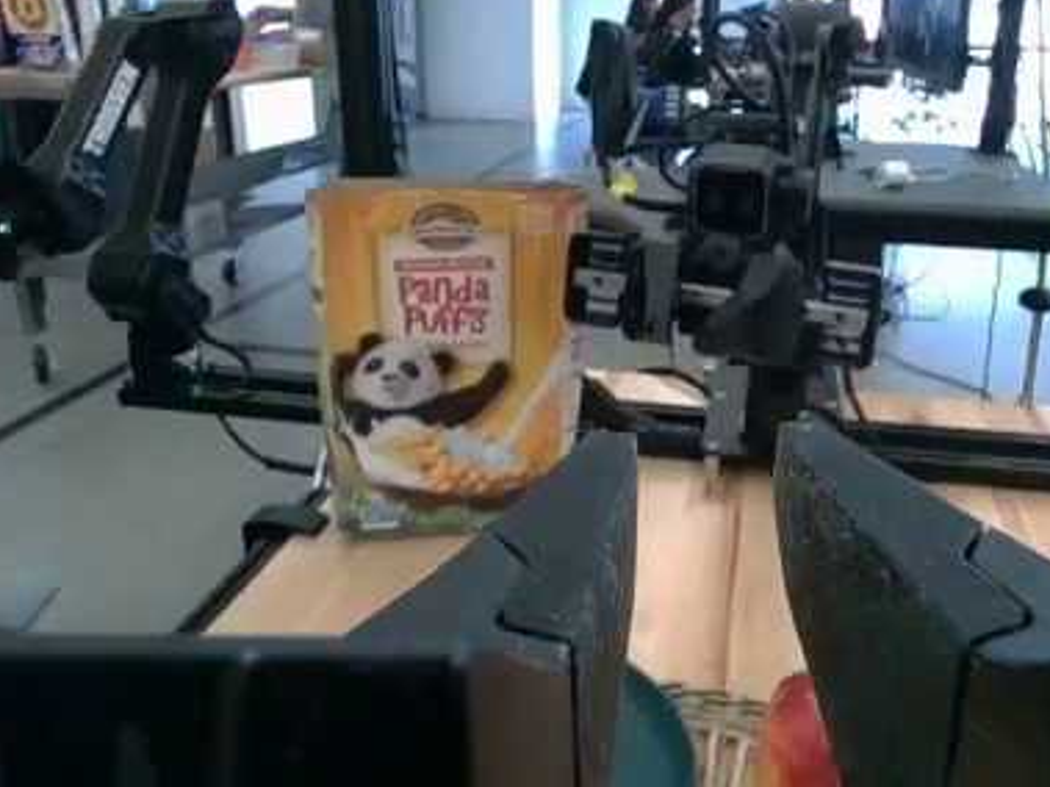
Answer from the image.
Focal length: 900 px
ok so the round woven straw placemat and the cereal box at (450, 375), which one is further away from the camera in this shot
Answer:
The cereal box is the farther one.
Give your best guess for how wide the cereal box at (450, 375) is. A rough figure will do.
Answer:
18cm wide.
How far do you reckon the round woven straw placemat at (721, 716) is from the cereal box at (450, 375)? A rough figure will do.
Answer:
Around 29cm, point to point.
